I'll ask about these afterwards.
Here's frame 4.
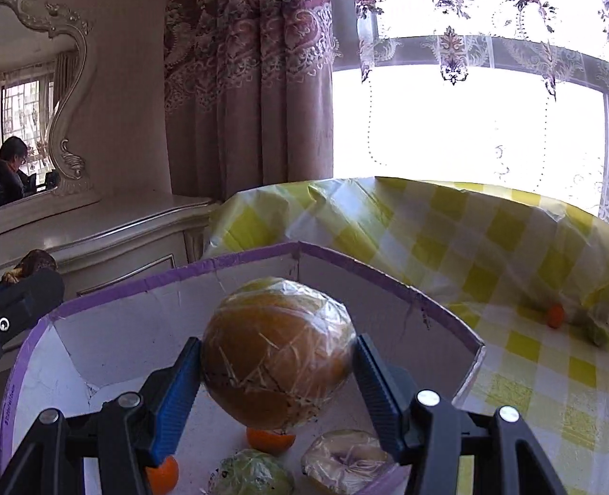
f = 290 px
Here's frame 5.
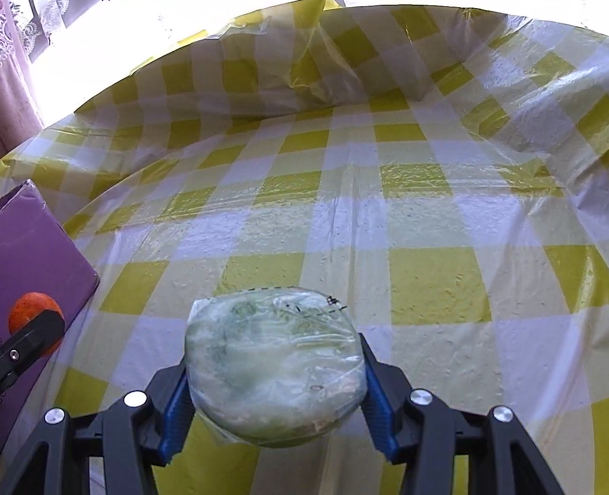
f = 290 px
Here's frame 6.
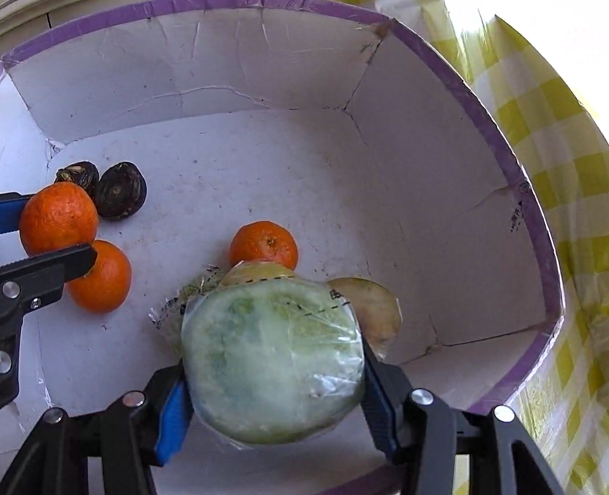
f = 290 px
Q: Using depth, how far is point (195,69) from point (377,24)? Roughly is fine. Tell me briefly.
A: Just about 149 millimeters.
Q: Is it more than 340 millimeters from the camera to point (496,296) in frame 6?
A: no
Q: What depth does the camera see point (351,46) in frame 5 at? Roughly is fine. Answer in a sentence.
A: Point (351,46) in frame 5 sits about 369 millimeters away.
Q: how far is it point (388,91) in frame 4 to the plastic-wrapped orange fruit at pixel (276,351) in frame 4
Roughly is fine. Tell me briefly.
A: About 636 millimeters.
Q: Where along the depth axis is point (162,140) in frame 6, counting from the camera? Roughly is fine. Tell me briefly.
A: Around 216 millimeters.
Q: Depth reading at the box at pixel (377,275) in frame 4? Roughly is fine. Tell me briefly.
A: Roughly 275 millimeters from the viewpoint.
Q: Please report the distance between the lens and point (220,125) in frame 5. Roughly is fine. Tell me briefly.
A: 464 millimeters or so.
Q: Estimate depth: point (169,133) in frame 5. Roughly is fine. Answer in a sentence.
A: The depth is 463 millimeters.
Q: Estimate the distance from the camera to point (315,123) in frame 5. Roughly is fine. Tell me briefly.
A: 391 millimeters or so.
